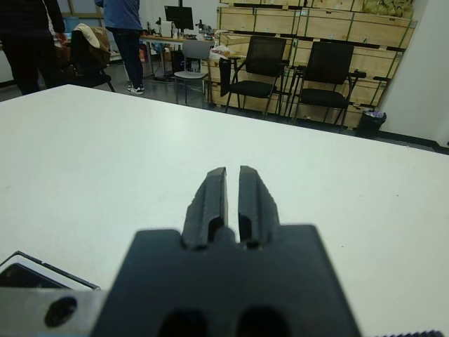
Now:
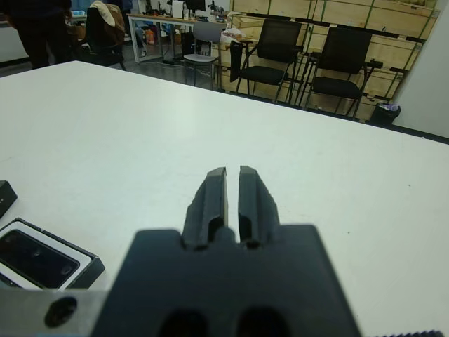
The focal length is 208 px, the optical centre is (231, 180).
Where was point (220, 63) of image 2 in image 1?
[210, 79]
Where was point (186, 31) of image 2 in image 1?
[176, 49]
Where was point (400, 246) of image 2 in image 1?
[393, 257]
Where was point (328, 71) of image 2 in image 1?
[314, 83]
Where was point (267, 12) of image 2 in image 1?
[253, 29]
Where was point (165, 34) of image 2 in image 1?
[155, 52]
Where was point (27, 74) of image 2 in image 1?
[20, 100]
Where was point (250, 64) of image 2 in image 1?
[239, 79]
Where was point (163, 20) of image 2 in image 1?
[153, 40]
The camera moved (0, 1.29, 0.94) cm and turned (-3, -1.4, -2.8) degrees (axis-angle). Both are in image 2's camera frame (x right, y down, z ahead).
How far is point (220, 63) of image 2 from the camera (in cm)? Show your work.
Same point in image 1: (210, 79)
Lens distortion: small
With the camera's turn undone = (210, 79) rotated by (3, 1.4, 2.8) degrees = (220, 65)
Parallax in y = 65 - 63 = 2 px, too small to triangulate
Depth ≈ 259.6 cm
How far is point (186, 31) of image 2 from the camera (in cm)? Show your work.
Same point in image 1: (176, 49)
Lens distortion: small
With the camera's turn undone = (176, 49) rotated by (3, 1.4, 2.8) degrees = (186, 32)
Parallax in y = 32 - 31 = 1 px, too small to triangulate
Depth ≈ 333.7 cm
